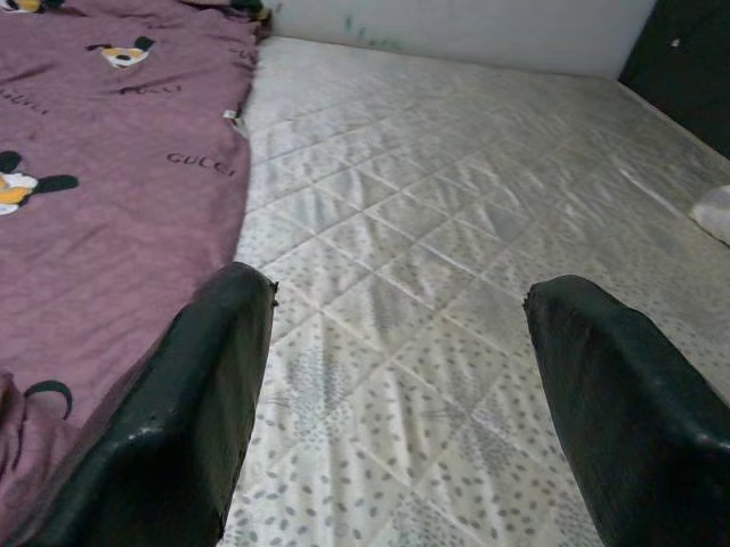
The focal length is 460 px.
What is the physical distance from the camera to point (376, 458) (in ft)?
1.348

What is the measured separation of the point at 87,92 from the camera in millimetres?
784

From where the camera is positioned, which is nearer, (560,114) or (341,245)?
(341,245)

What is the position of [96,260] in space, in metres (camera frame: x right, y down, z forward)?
(-0.292, -0.009, 0.508)

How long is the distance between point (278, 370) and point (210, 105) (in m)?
0.543

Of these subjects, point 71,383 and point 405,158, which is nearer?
point 71,383

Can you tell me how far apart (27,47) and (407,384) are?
92.6 centimetres

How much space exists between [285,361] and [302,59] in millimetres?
893

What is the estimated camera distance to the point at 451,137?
0.936m

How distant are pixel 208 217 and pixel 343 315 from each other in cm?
22.0

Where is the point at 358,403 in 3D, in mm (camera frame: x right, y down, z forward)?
(-5, 131, 449)

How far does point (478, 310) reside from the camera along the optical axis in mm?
573

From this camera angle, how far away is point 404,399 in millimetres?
460

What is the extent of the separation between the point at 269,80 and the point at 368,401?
793mm

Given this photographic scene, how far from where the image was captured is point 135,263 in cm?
50.8

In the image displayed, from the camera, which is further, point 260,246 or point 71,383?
point 260,246

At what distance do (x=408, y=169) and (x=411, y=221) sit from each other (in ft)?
0.512

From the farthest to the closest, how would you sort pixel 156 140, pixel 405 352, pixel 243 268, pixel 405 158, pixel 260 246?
pixel 405 158 > pixel 156 140 > pixel 260 246 > pixel 405 352 > pixel 243 268

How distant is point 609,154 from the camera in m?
1.007

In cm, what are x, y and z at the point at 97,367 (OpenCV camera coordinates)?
(-23.2, 8.6, 40.5)

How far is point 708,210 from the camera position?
82.0 cm

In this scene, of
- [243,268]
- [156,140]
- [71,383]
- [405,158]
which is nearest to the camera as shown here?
[243,268]

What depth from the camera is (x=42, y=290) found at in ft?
1.538
